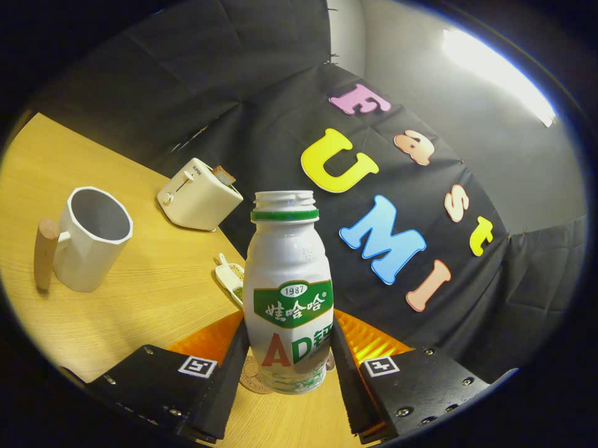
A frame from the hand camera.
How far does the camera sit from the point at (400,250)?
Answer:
Roughly 0.824 meters
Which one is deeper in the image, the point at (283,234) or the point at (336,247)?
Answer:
The point at (336,247)
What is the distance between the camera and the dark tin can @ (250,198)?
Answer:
I don't see any dark tin can in this image.
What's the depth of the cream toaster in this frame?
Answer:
Roughly 0.511 meters
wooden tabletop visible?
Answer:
Yes
